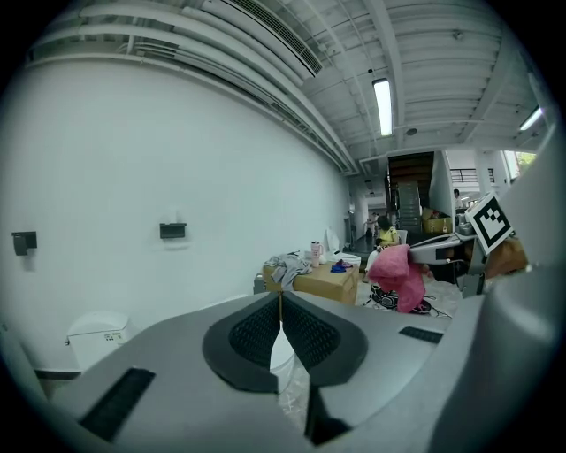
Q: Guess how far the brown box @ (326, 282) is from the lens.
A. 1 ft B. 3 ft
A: B
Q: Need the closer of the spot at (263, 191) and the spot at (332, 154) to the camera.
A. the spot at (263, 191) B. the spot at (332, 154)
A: A
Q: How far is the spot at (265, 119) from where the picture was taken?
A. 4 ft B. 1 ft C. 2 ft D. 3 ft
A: A
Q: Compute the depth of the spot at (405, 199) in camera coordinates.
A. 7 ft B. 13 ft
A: A
